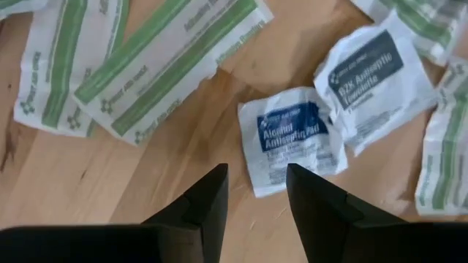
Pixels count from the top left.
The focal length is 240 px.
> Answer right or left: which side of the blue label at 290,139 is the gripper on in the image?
Left
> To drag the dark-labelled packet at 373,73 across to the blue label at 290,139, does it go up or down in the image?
Down
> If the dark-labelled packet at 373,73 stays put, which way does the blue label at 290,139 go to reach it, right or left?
Right
